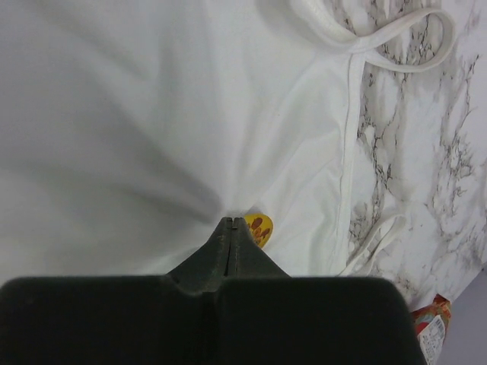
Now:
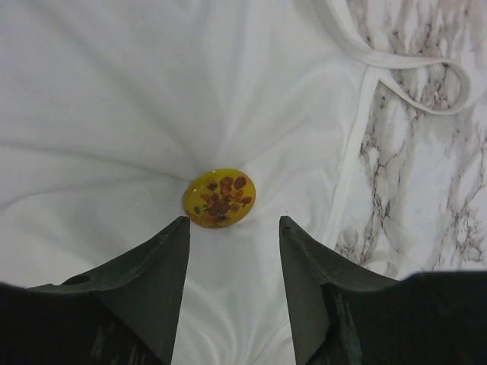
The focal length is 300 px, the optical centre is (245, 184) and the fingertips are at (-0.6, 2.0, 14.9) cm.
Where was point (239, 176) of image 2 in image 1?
[254, 219]
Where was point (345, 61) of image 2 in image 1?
[328, 59]
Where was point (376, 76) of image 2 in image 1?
[362, 60]
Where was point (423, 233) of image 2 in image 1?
[422, 176]
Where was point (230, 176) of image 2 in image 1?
[247, 222]
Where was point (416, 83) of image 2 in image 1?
[400, 44]
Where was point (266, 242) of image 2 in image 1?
[286, 254]
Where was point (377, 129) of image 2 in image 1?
[370, 107]
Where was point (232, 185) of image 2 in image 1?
[250, 228]
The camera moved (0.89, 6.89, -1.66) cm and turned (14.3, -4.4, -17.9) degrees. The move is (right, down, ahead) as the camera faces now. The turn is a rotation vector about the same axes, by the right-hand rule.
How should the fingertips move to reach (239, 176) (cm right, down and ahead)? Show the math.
Match in image 1: (254, 219)
Lens distortion: small
With the camera's turn undone = (254, 219) rotated by (-14.3, 4.4, 17.9) degrees = (254, 303)
Disparity in y = 303 − 176 = 127 px
Pixels from centre = 303 − 184 = 119 px
Depth = (focal length × move down − pixels from centre × move ahead) ÷ disparity = (300 × 6.89 − 119 × (-1.66)) ÷ 127 = (2067 − (-197.54)) ÷ 127 = 2264.54 ÷ 127 = 17.8 cm
Right of the camera = (x − centre x) × depth ÷ focal length = (239 − 245) × 17.8 ÷ 300 = -0.4 cm
Down from the camera = (y − centre y) × depth ÷ focal length = (176 − 184) × 17.8 ÷ 300 = -0.5 cm
Offset = (right, down, depth) − fingertips = (-0.4, -0.5, 17.8) − (-0.6, 2.0, 14.9) = (0.2, -2.5, 2.9) cm
If I closed now, would that point be between the fingertips? no
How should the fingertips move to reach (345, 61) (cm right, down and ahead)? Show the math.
Match in image 1: (328, 59)
Lens distortion: small
With the camera's turn undone = (328, 59) rotated by (-14.3, 4.4, 17.9) degrees = (370, 170)
Disparity in y = 170 − 61 = 109 px
Pixels from centre = 170 − 184 = -14 px
Depth = (focal length × move down − pixels from centre × move ahead) ÷ disparity = (300 × 6.89 − (-14) × (-1.66)) ÷ 109 = (2067 − 23.24) ÷ 109 = 2043.76 ÷ 109 = 18.8 cm
Right of the camera = (x − centre x) × depth ÷ focal length = (345 − 245) × 18.8 ÷ 300 = 6.3 cm
Down from the camera = (y − centre y) × depth ÷ focal length = (61 − 184) × 18.8 ÷ 300 = -7.7 cm
Offset = (right, down, depth) − fingertips = (6.3, -7.7, 18.8) − (-0.6, 2.0, 14.9) = (6.9, -9.7, 3.9) cm
If I closed now, would that point be between the fingertips? no
